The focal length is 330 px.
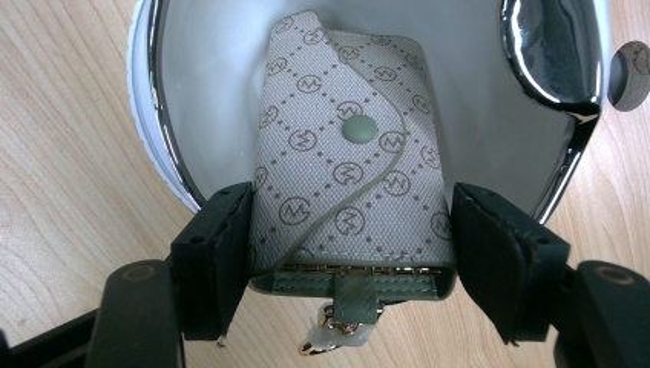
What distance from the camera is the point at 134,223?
16.4 cm

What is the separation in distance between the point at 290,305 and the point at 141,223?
0.094 m

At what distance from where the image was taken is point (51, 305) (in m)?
0.160

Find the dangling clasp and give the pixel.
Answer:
(338, 331)

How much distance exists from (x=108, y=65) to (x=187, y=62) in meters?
0.067

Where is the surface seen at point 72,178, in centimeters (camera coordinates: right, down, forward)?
(-11.6, -0.2, 15.3)

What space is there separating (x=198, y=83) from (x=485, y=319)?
0.247 m

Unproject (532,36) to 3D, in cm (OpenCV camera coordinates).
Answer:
(4.7, -3.3, 7.4)

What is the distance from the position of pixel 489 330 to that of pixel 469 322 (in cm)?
2.1

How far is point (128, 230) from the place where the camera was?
0.164 meters

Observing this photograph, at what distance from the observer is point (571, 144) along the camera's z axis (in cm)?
9.2

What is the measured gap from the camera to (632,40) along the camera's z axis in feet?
0.782

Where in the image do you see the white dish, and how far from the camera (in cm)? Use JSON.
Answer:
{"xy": [207, 92], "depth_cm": 12.0}

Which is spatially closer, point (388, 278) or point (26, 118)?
point (388, 278)

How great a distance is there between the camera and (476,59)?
0.381ft

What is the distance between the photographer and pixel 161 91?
9.6 cm

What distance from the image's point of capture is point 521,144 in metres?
0.105

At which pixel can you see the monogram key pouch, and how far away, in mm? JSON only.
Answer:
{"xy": [348, 170], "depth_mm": 89}

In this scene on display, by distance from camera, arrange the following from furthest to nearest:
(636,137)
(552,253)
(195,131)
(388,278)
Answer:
(636,137) > (195,131) > (388,278) > (552,253)

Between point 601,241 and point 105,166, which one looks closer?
point 105,166
